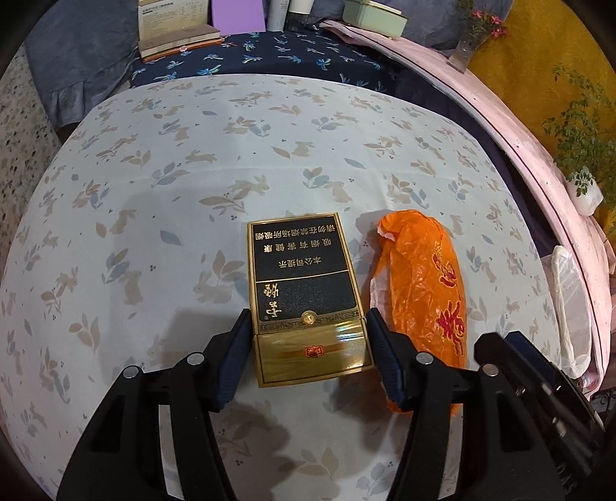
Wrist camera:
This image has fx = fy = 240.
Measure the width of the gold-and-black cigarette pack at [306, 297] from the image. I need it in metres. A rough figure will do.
approximately 0.05 metres
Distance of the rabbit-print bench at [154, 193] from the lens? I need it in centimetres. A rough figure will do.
approximately 15 centimetres
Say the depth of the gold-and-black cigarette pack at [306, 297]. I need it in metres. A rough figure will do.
approximately 0.12 metres
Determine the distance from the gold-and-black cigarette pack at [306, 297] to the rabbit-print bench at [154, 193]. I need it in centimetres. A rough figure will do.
approximately 14 centimetres
